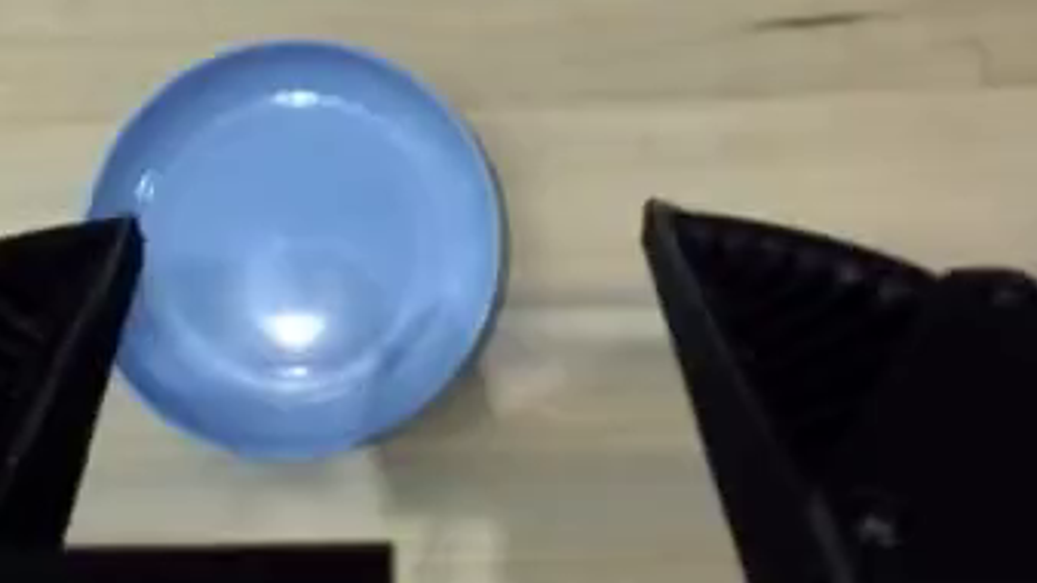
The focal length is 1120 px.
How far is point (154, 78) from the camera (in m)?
0.515
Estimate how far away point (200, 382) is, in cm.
48.1
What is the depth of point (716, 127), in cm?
48.9
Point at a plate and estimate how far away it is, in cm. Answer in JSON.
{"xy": [296, 243], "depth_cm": 49.2}
